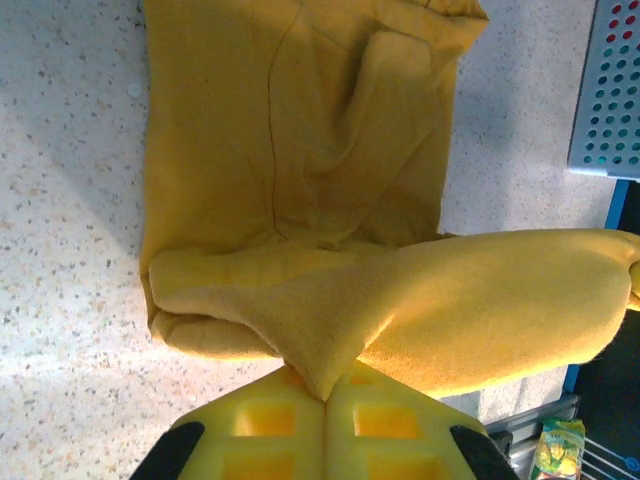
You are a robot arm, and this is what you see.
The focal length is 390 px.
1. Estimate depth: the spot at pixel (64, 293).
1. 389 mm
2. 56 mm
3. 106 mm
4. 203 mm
4.
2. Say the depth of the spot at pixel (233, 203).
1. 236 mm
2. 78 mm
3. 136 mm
1.
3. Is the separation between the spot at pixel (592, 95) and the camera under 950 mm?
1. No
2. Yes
2.
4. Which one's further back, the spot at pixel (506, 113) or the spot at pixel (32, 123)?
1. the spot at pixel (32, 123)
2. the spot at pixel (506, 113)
2.
